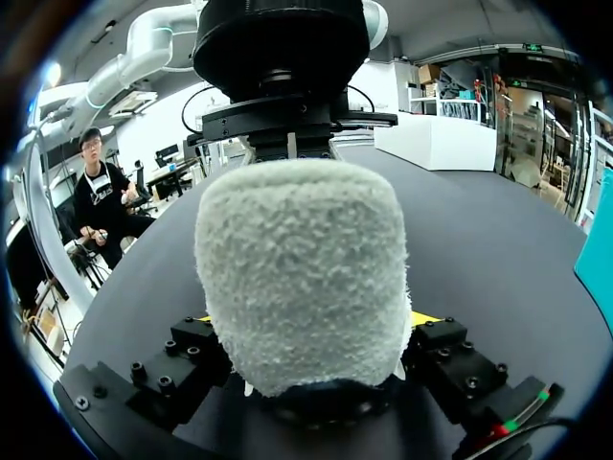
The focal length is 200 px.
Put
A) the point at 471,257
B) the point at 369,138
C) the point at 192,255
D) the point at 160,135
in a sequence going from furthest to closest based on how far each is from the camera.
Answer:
the point at 160,135 > the point at 369,138 > the point at 192,255 > the point at 471,257

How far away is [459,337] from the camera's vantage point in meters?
0.06

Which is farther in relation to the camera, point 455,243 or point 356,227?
point 455,243

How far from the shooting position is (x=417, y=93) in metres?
3.58

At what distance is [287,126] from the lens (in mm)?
100

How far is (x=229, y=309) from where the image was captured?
0.168 ft

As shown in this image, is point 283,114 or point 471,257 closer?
point 283,114

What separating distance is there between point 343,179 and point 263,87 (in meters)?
0.08

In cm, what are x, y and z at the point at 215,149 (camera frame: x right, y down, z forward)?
(-109.3, -90.3, 175.1)

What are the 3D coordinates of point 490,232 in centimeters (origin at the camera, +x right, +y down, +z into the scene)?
(22.9, -0.5, 19.8)

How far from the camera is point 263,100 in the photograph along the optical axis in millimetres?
90

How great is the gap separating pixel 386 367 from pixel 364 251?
44 mm

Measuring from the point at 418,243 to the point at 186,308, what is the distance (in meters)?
0.24

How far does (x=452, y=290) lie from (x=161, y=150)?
18.716ft

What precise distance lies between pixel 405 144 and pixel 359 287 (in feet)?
1.93

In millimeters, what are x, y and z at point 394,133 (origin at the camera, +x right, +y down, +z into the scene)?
(237, -327, 554)

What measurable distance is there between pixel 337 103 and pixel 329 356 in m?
0.13

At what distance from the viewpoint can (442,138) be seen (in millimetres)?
388

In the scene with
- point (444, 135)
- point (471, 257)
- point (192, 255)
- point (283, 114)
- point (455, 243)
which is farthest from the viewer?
point (444, 135)

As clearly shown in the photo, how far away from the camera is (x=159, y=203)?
338.5 centimetres

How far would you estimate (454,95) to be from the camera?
7.534 feet

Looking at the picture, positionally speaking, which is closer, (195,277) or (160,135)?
(195,277)

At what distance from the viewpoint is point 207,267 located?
5.0 centimetres
